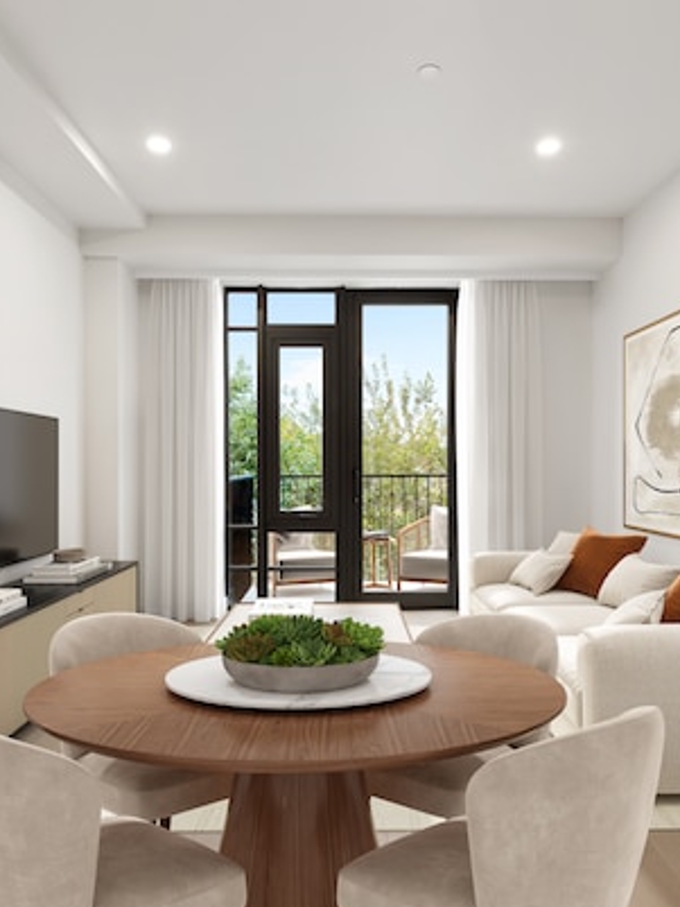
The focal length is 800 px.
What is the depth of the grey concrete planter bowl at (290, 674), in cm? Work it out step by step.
Edges: (225, 670), (375, 669)
Actual size ≈ 29.4 cm
Apparent size = √((375 - 225)² + (670 - 669)²) = 150 px
Distance = focal length × actual size / apparent size = 800 × 29.4 / 150 = 156.8 cm
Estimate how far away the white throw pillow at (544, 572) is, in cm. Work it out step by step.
Edges: (509, 582), (571, 555)
Actual size ≈ 40.2 cm
Apparent size = √((571 - 509)² + (582 - 555)²) = 68 px
Distance = focal length × actual size / apparent size = 800 × 40.2 / 68 = 472.9 cm
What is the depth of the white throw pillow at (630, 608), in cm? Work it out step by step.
Edges: (605, 619), (660, 617)
Actual size ≈ 22.3 cm
Apparent size = √((660 - 605)² + (619 - 617)²) = 55 px
Distance = focal length × actual size / apparent size = 800 × 22.3 / 55 = 324.4 cm
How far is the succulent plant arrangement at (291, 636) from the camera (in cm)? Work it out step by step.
Edges: (218, 641), (384, 640)
Actual size ≈ 34.1 cm
Apparent size = √((384 - 218)² + (641 - 640)²) = 166 px
Distance = focal length × actual size / apparent size = 800 × 34.1 / 166 = 164.3 cm
